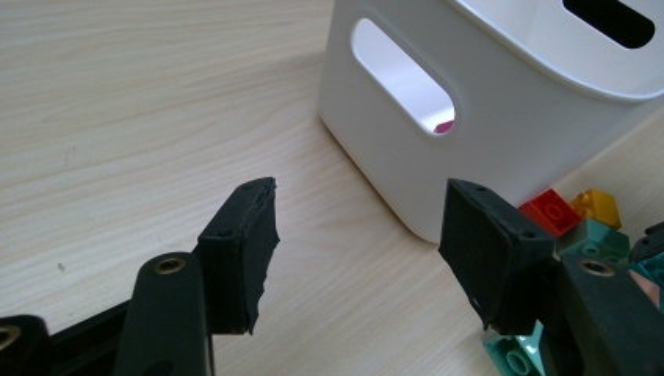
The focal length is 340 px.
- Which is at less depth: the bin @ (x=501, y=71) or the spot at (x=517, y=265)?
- The spot at (x=517, y=265).
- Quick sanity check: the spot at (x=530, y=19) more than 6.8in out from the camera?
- Yes.
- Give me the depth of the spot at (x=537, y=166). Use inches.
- About 6.2in.
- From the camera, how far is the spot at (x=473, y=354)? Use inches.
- About 8.2in.
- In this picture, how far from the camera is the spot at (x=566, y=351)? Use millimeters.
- About 64mm.
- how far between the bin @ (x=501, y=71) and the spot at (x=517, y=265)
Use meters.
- About 0.094m.
